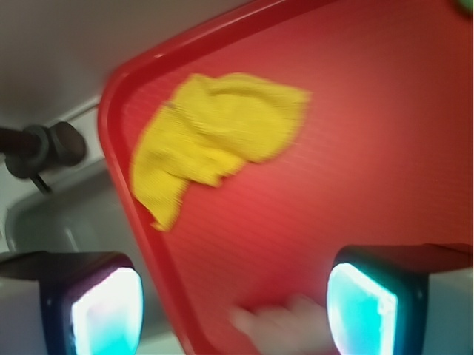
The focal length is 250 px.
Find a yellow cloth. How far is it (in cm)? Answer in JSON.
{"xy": [219, 123], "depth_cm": 19.0}
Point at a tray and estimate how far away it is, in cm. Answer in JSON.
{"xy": [375, 169], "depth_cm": 19.1}
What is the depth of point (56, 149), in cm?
20.8
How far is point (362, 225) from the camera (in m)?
0.194
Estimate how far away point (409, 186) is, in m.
0.187
